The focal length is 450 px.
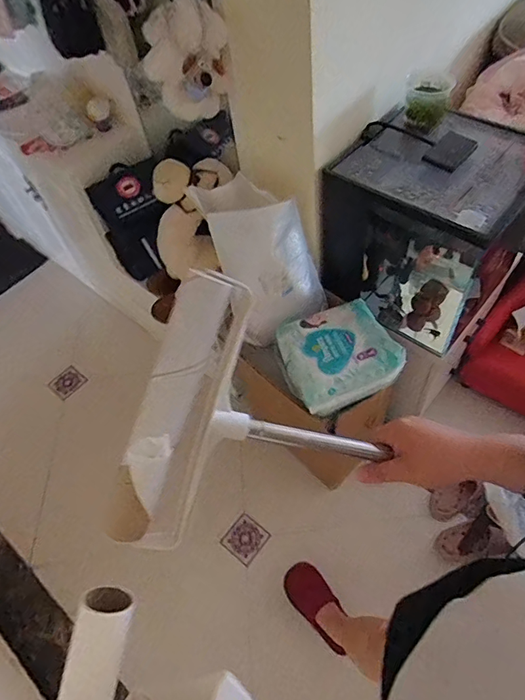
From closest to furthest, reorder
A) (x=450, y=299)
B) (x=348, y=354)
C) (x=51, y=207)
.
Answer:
(x=348, y=354), (x=450, y=299), (x=51, y=207)

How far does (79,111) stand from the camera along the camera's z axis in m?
1.409

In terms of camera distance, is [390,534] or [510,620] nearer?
[510,620]

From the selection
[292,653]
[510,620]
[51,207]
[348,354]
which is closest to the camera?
[510,620]

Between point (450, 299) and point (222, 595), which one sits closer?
point (450, 299)

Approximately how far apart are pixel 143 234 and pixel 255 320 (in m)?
0.466

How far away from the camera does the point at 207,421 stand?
391mm

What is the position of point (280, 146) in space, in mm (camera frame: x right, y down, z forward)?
(46, -478, 1056)

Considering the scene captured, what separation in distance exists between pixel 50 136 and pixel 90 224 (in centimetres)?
27.4

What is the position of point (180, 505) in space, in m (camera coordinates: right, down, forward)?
(-0.072, 0.138, 0.405)

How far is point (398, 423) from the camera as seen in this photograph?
17.58 inches

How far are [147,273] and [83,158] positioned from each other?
39.2 centimetres

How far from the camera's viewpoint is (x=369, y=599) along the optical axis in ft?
4.565

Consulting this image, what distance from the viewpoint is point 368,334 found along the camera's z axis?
106.2 centimetres

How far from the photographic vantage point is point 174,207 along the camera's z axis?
47.54 inches

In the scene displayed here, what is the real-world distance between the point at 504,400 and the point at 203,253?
1172 mm

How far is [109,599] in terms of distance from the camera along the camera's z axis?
38.5 cm

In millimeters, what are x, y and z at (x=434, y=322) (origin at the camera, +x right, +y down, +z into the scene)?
(498, -81, 1263)

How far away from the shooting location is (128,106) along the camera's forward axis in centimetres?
139.9

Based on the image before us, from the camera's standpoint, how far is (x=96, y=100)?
140.5 centimetres

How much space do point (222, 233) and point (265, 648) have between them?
4.047 ft

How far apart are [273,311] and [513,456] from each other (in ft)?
2.798

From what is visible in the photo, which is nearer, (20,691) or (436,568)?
(20,691)
